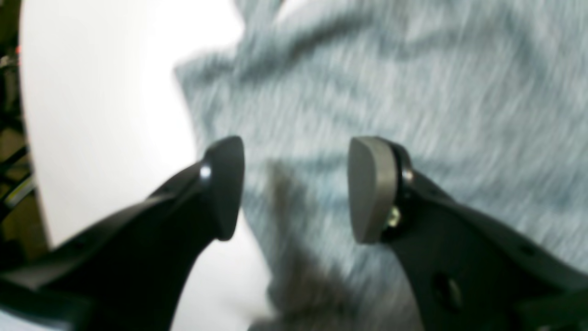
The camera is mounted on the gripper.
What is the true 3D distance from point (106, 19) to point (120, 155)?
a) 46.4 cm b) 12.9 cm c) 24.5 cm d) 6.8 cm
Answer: b)
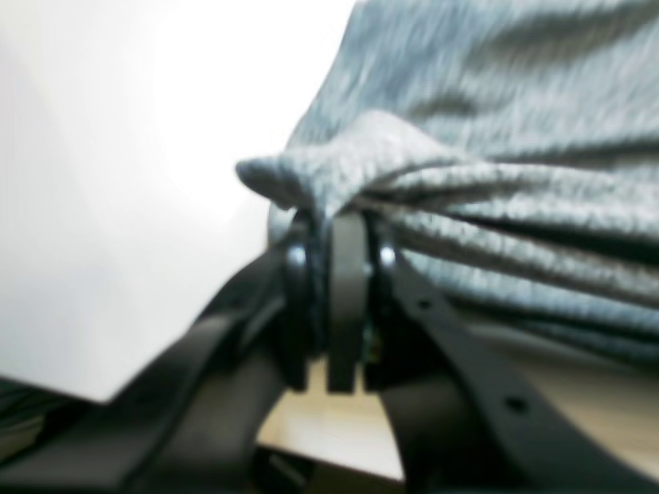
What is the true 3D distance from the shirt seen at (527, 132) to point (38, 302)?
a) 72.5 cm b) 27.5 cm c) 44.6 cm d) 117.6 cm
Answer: b)
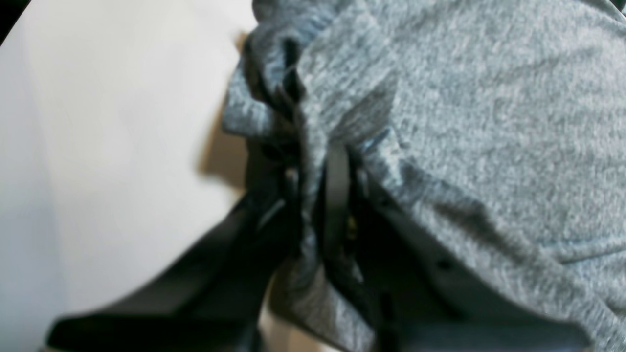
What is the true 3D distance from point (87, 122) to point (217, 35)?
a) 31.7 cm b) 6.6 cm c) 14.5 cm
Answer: b)
